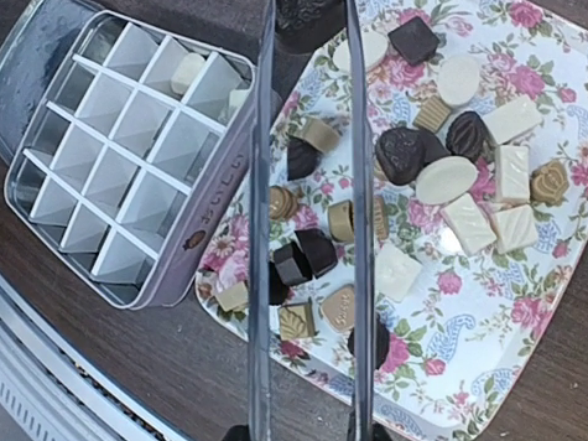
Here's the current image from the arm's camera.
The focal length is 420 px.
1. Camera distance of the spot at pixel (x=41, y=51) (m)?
The picture puts the spot at pixel (x=41, y=51) at a depth of 0.386 m.
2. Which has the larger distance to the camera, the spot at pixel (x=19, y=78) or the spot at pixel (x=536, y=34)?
Of the spot at pixel (x=19, y=78) and the spot at pixel (x=536, y=34), the one with the larger depth is the spot at pixel (x=19, y=78).
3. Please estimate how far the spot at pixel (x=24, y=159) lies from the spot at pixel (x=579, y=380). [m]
Straight-line distance, the spot at pixel (x=24, y=159) to the spot at pixel (x=579, y=380): 0.458 m.
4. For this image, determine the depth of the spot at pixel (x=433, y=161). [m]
The picture puts the spot at pixel (x=433, y=161) at a depth of 0.243 m.
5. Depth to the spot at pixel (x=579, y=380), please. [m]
From the lens, the spot at pixel (x=579, y=380) is about 0.219 m away.
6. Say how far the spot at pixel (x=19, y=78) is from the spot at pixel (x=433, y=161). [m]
The 3D distance between the spot at pixel (x=19, y=78) and the spot at pixel (x=433, y=161) comes to 0.439 m.
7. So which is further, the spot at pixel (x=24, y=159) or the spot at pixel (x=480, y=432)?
When the spot at pixel (x=24, y=159) and the spot at pixel (x=480, y=432) are compared by camera distance, the farther is the spot at pixel (x=24, y=159).
